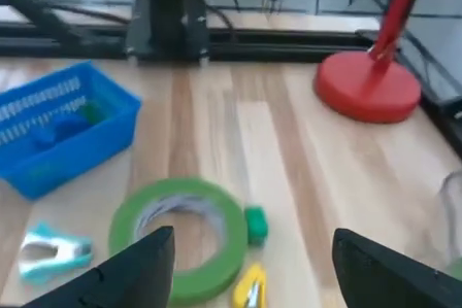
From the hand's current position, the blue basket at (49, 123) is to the left.
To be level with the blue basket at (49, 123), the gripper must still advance 29.5 centimetres.
